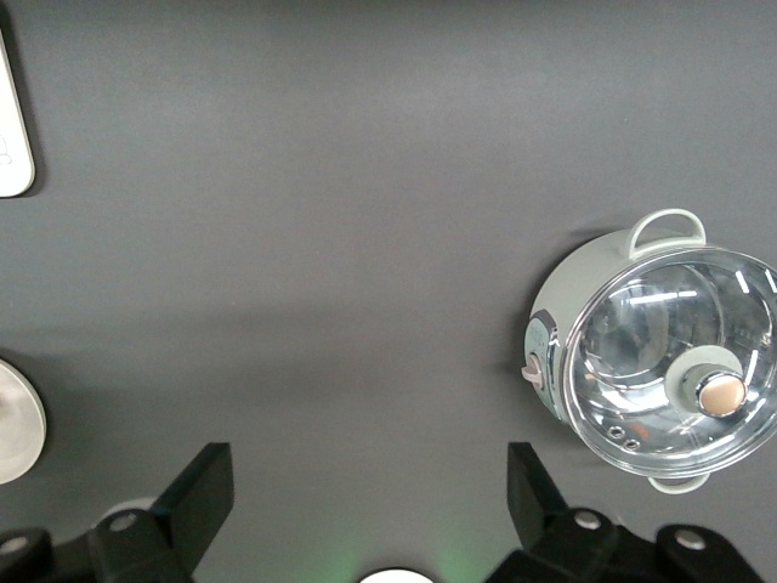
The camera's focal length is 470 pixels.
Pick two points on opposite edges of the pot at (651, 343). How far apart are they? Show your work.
Real size ≈ 23.4 cm
Edge pixels: (594, 451), (732, 251)
Size in the image = √((732 - 594)² + (451 - 251)²) = 243 px
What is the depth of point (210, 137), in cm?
52.9
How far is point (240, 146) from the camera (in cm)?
53.1
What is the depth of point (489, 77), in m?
0.508
